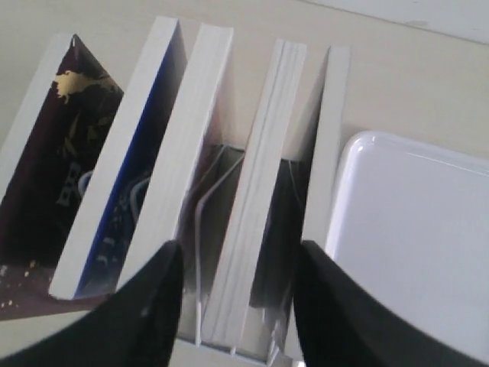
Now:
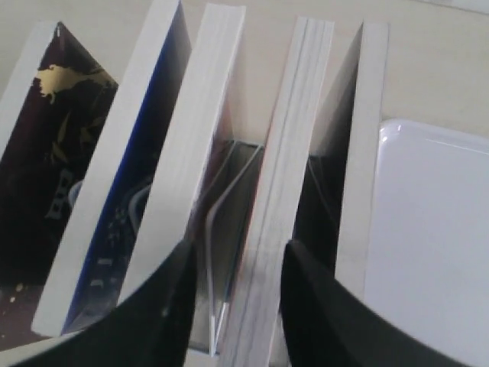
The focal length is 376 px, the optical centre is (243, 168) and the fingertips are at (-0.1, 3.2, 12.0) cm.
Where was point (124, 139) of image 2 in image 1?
[127, 141]
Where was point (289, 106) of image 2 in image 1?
[267, 116]
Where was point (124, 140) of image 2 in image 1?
[127, 142]
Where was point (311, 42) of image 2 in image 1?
[287, 61]
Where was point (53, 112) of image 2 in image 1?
[66, 111]
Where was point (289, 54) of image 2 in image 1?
[269, 70]
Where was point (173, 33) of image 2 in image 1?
[171, 49]
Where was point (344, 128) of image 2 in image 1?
[313, 138]
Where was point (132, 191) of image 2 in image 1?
[133, 182]
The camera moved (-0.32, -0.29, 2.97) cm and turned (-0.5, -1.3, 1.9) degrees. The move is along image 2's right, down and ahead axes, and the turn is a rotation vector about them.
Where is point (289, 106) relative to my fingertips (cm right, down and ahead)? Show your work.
Match in image 1: (267, 116)
Lens distortion: small
With the camera's turn undone = (267, 116) rotated by (0.5, 1.3, -1.9) degrees = (274, 112)
Parallax in x = 274 − 289 = -15 px
Pixels from centre = 274 − 243 = 31 px
Depth = (focal length × move right − pixels from centre × move ahead) ÷ parallax = (376 × (-0.32) − 31 × 2.97) ÷ (-15) = (-120.32 − 92.07) ÷ (-15) = -212.39 ÷ (-15) = 14.2 cm
Right of the camera = (x − centre x) × depth ÷ focal length = (289 − 243) × 14.2 ÷ 376 = 1.7 cm
Down from the camera = (y − centre y) × depth ÷ focal length = (106 − 168) × 14.2 ÷ 376 = -2.3 cm
From the fingertips = (right, down, depth) − fingertips = (1.7, -2.3, 14.2) − (-0.1, 3.2, 12.0) = (1.8, -5.5, 2.2) cm
Would the fingertips close on that exact spot? no
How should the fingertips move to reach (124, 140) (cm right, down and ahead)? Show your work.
Match in image 1: (127, 142)
Lens distortion: small, but the parallax is too slight for a reliable depth
Estimated depth ≈ 15.0 cm
Right of the camera = (x − centre x) × depth ÷ focal length = (124 − 243) × 15.0 ÷ 376 = -4.7 cm
Down from the camera = (y − centre y) × depth ÷ focal length = (140 − 168) × 15.0 ÷ 376 = -1.1 cm
From the fingertips = (right, down, depth) − fingertips = (-4.7, -1.1, 15.0) − (-0.1, 3.2, 12.0) = (-4.6, -4.3, 3.0) cm
Would the fingertips close on that exact spot? no
